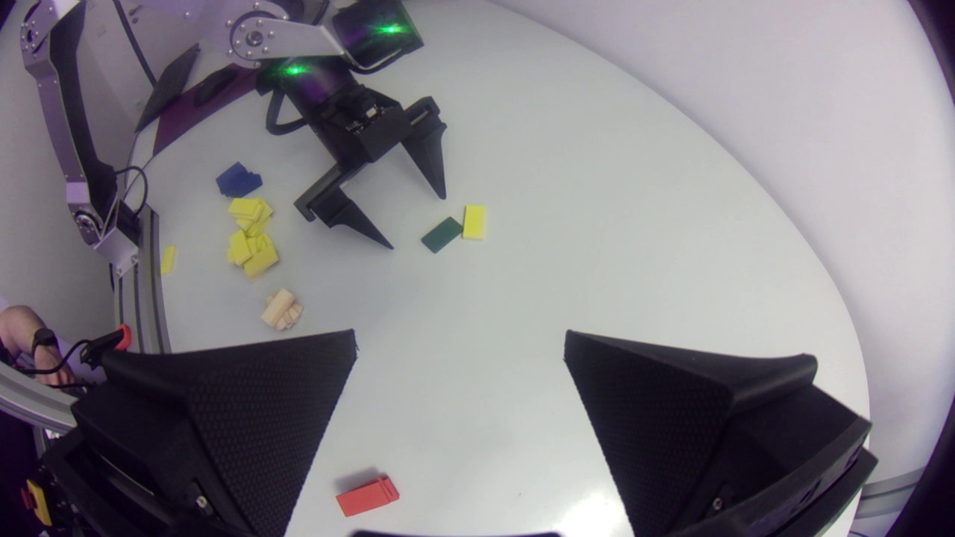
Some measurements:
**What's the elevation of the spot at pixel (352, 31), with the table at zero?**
21.4 centimetres

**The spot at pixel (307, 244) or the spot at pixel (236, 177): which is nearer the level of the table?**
the spot at pixel (307, 244)

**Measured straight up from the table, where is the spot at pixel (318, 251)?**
0.0 centimetres

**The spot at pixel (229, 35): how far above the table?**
24.0 centimetres

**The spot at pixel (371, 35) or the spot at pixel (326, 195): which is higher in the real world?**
the spot at pixel (371, 35)

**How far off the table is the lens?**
30.4 centimetres

